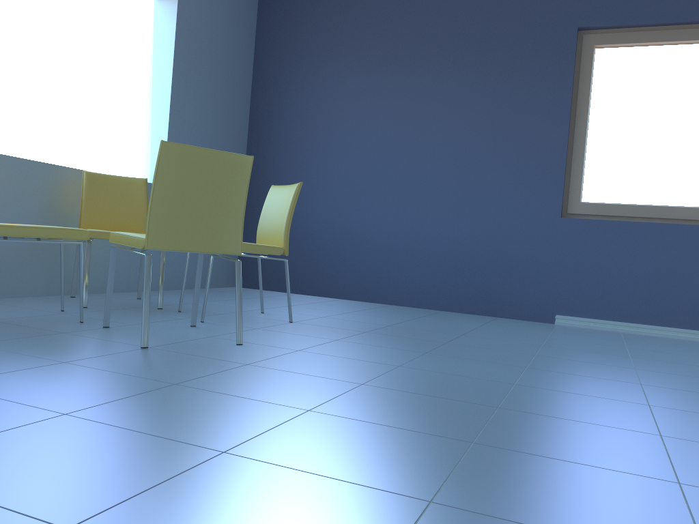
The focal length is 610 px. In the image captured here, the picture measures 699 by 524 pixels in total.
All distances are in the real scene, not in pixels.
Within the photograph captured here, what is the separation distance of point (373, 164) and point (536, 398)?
303 cm

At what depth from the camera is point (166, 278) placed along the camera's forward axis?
417 centimetres

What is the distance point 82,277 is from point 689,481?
7.16ft

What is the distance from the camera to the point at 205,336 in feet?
7.84

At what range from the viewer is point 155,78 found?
4.11m

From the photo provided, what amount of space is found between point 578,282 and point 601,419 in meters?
2.58

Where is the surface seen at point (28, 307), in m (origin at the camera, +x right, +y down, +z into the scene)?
(-1.48, 0.21, 2.79)

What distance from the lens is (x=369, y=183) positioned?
4.55 meters

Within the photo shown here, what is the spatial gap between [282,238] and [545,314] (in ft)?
6.67

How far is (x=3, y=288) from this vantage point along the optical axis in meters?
3.03

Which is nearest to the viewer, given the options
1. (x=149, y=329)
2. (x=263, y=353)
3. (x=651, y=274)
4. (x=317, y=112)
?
(x=263, y=353)

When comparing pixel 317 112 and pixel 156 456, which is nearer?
pixel 156 456

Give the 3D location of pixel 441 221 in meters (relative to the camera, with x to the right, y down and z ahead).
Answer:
(0.66, -0.29, 4.34)

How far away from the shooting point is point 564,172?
13.2ft

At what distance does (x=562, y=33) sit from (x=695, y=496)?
3641 millimetres

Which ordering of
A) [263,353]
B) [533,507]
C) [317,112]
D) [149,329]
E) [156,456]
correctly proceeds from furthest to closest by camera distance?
[317,112], [149,329], [263,353], [156,456], [533,507]

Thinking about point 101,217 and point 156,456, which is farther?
point 101,217

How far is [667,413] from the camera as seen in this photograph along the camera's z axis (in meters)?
1.71

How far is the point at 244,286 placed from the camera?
4.96 meters

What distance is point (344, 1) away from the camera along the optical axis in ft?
15.2

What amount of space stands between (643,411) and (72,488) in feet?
4.85

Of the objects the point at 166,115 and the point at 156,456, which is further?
the point at 166,115

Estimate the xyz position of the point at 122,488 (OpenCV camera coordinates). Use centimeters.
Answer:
(-34, 34, 91)
